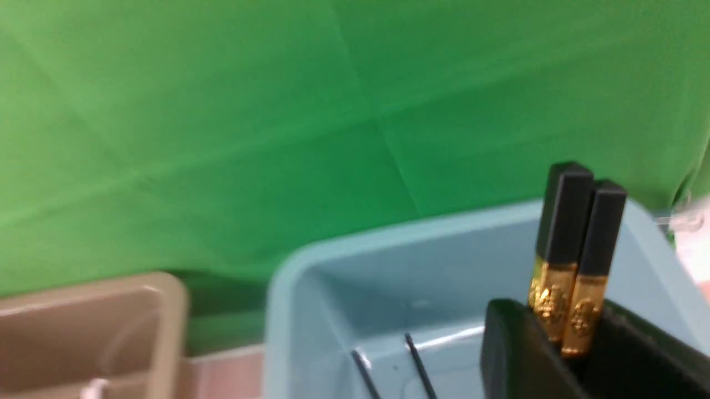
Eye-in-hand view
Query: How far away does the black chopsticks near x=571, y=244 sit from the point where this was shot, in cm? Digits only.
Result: 9.3
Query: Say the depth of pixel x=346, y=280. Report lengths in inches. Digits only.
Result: 12.0
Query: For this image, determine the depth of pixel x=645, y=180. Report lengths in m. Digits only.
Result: 0.294
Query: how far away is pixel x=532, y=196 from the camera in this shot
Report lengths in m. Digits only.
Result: 0.294
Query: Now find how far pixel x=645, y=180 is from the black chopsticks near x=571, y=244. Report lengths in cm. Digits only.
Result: 23.8
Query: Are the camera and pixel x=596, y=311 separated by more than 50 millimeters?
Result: Yes.
